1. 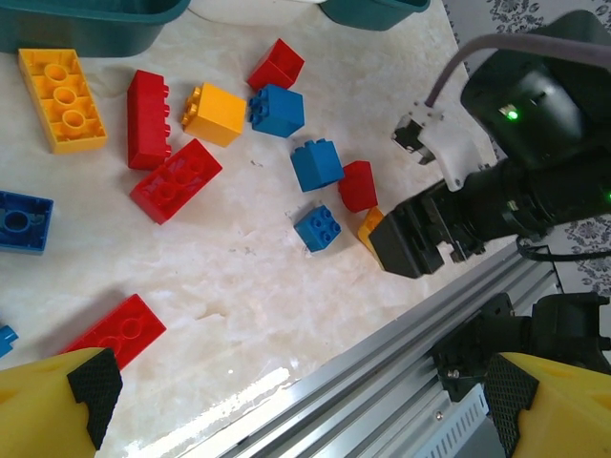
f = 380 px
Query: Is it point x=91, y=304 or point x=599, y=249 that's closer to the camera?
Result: point x=91, y=304
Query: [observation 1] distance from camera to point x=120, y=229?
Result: 26.5 centimeters
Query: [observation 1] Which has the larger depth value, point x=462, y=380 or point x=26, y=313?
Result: point x=462, y=380
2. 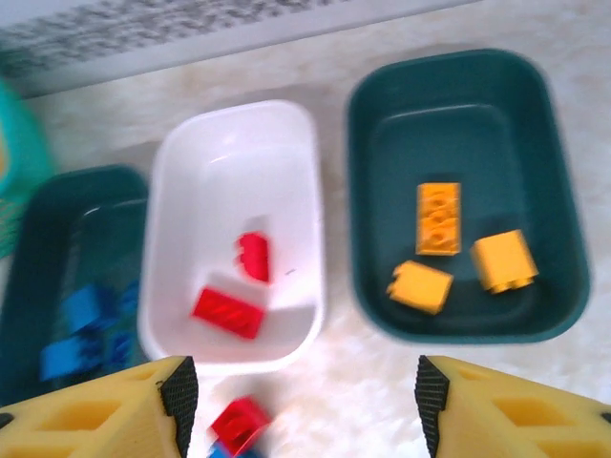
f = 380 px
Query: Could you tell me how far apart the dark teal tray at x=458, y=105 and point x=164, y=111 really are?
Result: 35.2 centimeters
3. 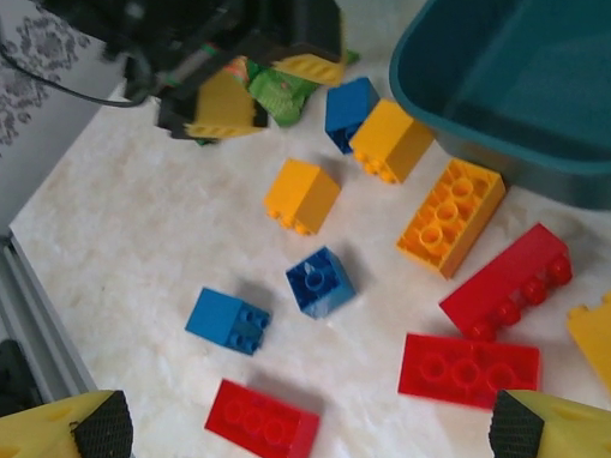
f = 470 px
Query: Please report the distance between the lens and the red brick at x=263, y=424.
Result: 26.7 centimeters
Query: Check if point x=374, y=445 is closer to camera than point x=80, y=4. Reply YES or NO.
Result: NO
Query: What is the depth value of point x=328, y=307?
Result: 29.1 centimeters
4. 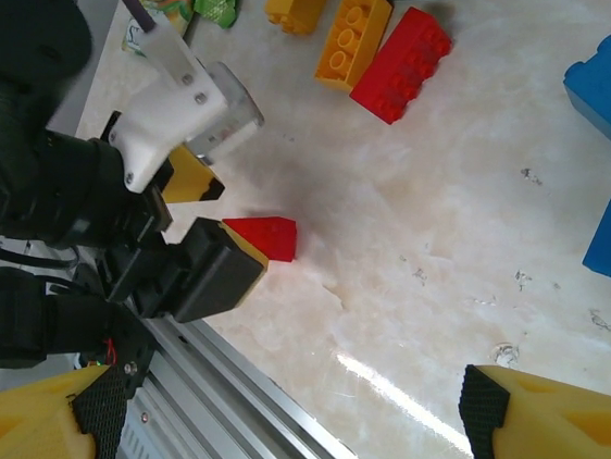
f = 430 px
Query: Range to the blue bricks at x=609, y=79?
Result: 18.8 centimeters
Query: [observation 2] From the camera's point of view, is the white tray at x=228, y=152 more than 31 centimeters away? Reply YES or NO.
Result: YES
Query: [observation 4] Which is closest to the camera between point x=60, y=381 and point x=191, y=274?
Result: point x=60, y=381
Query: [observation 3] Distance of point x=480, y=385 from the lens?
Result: 21.9 centimeters
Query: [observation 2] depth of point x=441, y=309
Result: 32.4 centimeters
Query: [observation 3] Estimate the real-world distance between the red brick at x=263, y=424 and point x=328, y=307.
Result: 7.7 centimeters
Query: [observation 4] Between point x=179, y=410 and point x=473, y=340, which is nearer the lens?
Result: point x=473, y=340
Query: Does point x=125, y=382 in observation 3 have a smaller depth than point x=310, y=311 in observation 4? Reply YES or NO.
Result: NO
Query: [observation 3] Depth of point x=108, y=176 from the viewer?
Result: 50.4 centimeters
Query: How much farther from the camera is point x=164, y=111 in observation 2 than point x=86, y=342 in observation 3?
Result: 7.1 centimeters
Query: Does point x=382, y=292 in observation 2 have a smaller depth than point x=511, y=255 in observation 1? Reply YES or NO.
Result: YES
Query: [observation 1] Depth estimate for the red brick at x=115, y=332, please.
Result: 23.1 centimeters
